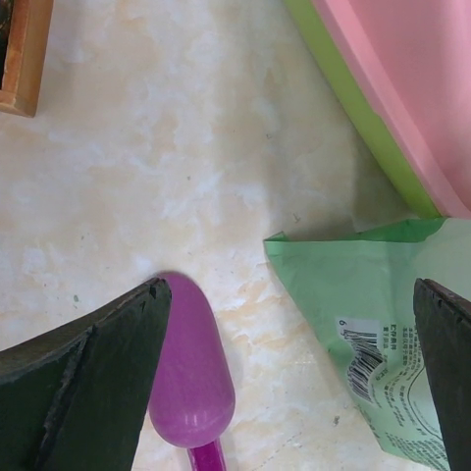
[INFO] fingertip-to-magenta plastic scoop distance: 6 inches
